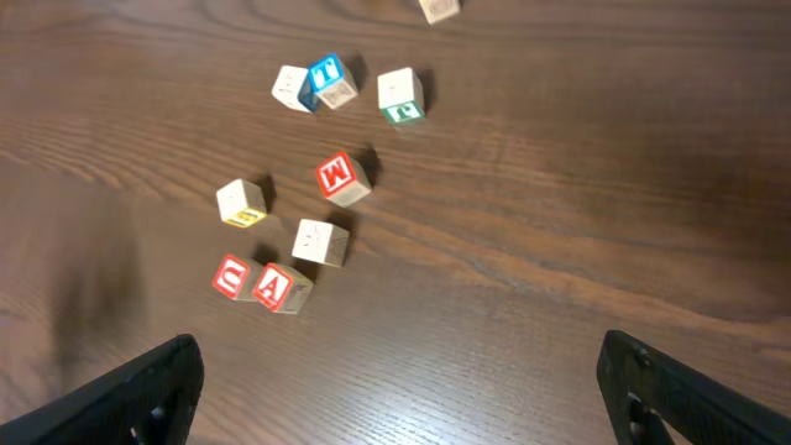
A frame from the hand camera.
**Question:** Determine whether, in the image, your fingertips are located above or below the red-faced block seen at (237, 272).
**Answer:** Below

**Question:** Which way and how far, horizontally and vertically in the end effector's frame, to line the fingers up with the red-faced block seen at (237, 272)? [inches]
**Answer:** Left 5.1 in, then down 4.2 in

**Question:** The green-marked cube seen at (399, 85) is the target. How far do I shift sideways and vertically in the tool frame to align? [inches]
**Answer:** Right 0.2 in, then up 1.4 in

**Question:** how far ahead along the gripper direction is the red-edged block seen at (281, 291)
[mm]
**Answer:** 190 mm

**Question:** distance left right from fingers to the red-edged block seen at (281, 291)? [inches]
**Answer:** Left 3.5 in

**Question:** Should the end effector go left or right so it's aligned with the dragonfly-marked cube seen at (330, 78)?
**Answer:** Left

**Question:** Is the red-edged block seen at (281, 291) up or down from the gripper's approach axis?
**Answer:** Down

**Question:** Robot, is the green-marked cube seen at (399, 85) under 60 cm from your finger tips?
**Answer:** Yes

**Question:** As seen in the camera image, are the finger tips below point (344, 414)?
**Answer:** No

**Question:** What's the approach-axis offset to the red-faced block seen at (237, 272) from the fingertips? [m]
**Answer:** 0.214 m

